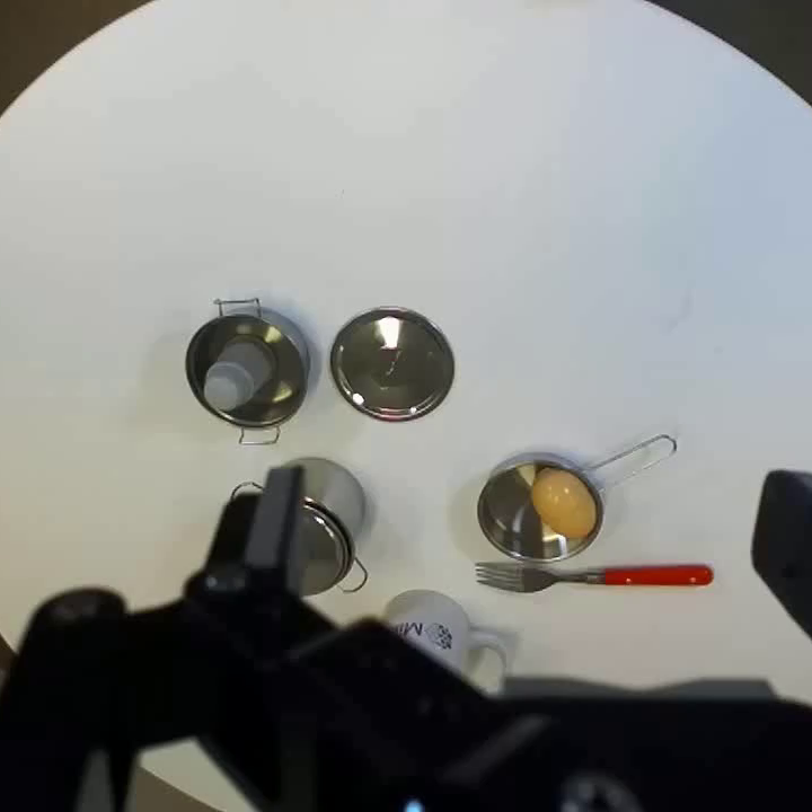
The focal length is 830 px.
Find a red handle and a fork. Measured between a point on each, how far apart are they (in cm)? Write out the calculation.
Red handle: pixel (683, 573), depth ≈ 69.5 cm
Fork: pixel (509, 576), depth ≈ 74.6 cm
Offset in the image plane ≈ 13.9 cm
Depth offset = 74.6 - 69.5 = 5.1 cm
Straight-line distance = sqrt(offset in the image plane^2 + depth offset^2) = sqrt(13.9^2 + 5.1^2) = 14.8 cm
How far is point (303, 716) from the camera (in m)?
0.09
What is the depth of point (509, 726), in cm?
8.3
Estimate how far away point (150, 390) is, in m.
0.74
